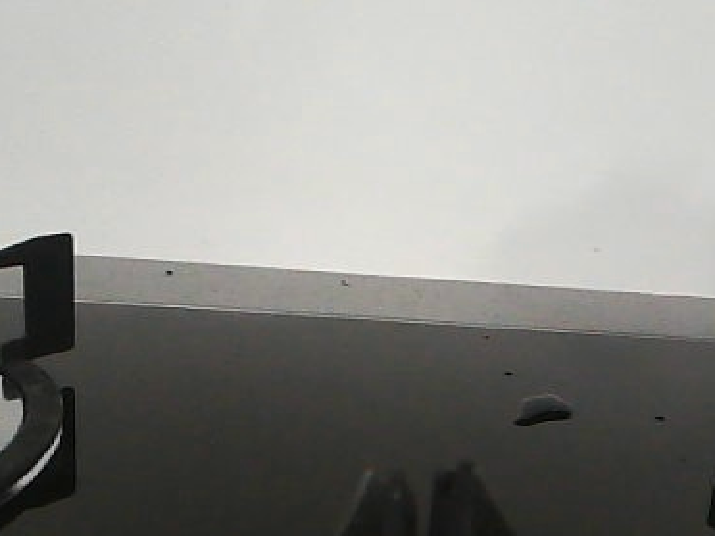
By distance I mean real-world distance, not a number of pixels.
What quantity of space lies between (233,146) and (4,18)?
139mm

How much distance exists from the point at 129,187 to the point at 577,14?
280 mm

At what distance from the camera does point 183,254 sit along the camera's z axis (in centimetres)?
58.1

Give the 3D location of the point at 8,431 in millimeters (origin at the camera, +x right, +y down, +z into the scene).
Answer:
(-122, 57, 344)

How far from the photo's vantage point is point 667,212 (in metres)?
0.572

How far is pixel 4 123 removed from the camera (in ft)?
1.824

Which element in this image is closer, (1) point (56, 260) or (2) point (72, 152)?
(1) point (56, 260)

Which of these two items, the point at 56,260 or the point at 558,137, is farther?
the point at 558,137

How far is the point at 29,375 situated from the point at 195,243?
0.695 feet

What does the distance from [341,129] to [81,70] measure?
0.148m

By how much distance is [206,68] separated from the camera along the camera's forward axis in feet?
1.798

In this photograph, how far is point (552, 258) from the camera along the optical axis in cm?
58.1

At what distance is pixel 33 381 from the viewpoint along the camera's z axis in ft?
1.223

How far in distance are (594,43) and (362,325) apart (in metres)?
0.218

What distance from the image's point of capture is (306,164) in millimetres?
565

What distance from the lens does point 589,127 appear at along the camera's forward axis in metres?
0.558

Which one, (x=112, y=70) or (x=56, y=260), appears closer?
(x=56, y=260)

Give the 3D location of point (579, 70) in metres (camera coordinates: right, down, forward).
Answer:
(0.130, -0.116, 0.549)

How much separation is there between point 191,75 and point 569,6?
0.723 ft

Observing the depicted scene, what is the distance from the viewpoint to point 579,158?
1.848ft

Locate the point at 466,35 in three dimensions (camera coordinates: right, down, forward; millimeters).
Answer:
(63, -134, 544)
